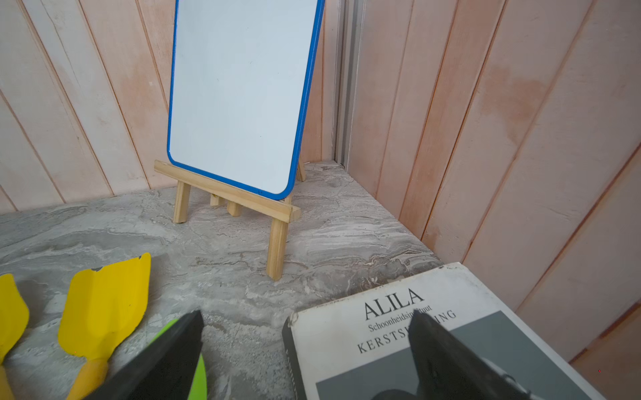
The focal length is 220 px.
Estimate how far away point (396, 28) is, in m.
0.342
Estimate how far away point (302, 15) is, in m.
0.206
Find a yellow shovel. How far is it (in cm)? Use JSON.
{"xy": [105, 306], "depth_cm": 22.4}
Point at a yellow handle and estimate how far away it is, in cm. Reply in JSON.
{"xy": [92, 374], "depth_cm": 17.3}
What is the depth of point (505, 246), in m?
0.245
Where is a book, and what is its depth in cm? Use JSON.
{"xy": [346, 342], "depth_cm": 16.6}
